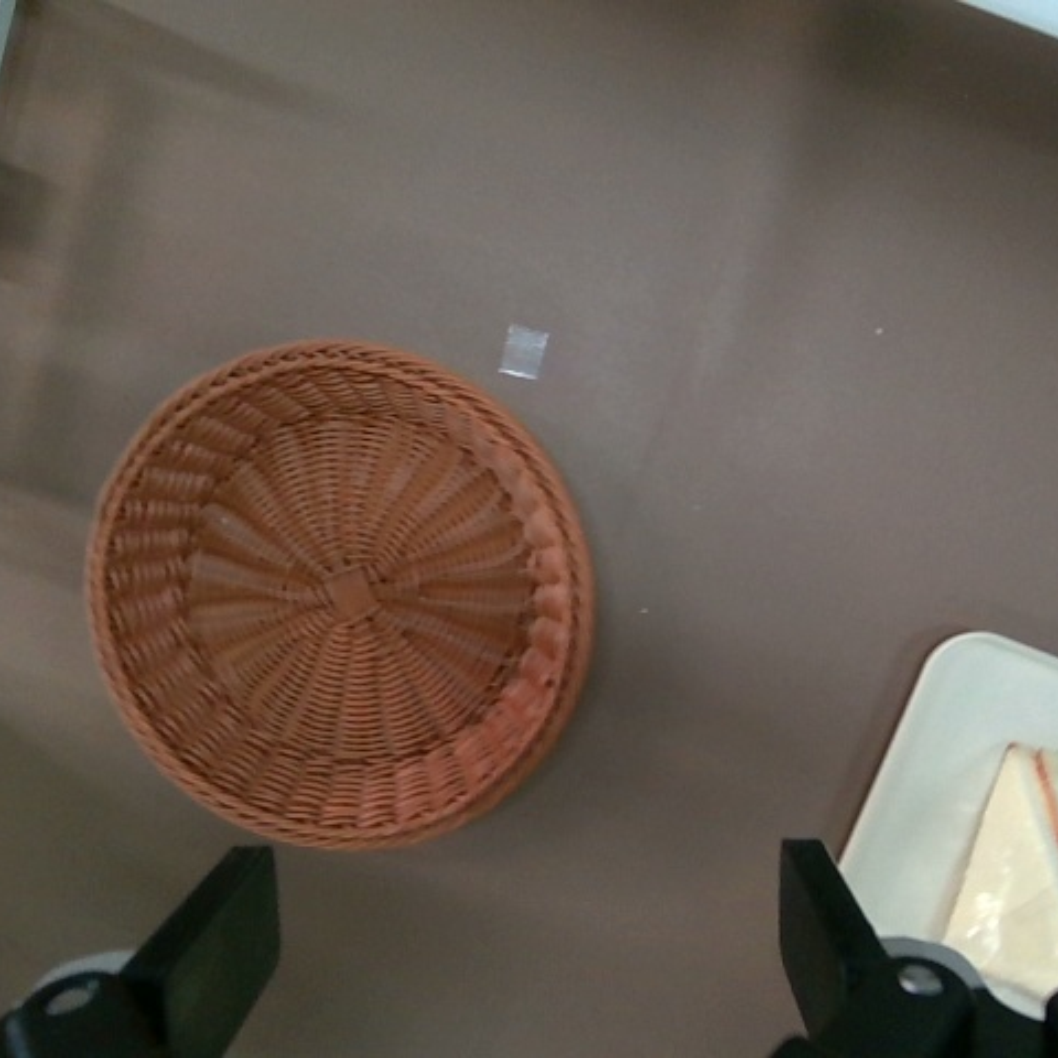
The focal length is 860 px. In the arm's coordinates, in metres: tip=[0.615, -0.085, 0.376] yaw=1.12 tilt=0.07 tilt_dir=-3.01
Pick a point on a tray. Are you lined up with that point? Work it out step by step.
Tray: at (909, 772)
Where the gripper would land: (583, 574)
Gap right in the picture ≈ 0.201 m
Gap up in the picture ≈ -0.134 m
Picture right, in the arm's axes = (cos(yaw), sin(yaw)) = (cos(1.12), sin(1.12)) = (0.436, 0.900)
Picture up, in the arm's axes = (-sin(yaw), cos(yaw)) = (-0.900, 0.436)
Move = gap right × picture right + gap up × picture up = 0.201 × (0.436, 0.900) + (-0.134) × (-0.900, 0.436) = (0.208, 0.122) m
New position = tip + move = (0.615, -0.085) + (0.208, 0.122) = (0.823, 0.037) m
Length of the move = √(0.208² + 0.122²) = 0.241 m
Lined up (within 0.02 m)? 0.241 ≥ 0.02, so no
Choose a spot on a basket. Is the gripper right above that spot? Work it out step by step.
Basket: at (342, 589)
Where the gripper would land: (583, 574)
Gap right in the picture ≈ -0.151 m
Gap up in the picture ≈ -0.015 m
Picture right, in the arm's axes = (cos(yaw), sin(yaw)) = (cos(1.12), sin(1.12)) = (0.436, 0.900)
Picture up, in the arm's axes = (-sin(yaw), cos(yaw)) = (-0.900, 0.436)
Move = gap right × picture right + gap up × picture up = -0.151 × (0.436, 0.900) + (-0.015) × (-0.900, 0.436) = (-0.052, -0.142) m
New position = tip + move = (0.615, -0.085) + (-0.052, -0.142) = (0.563, -0.227) m
Length of the move = √((-0.052)² + (-0.142)²) = 0.151 m
Lined up (within 0.02 m)? 0.151 ≥ 0.02, so no
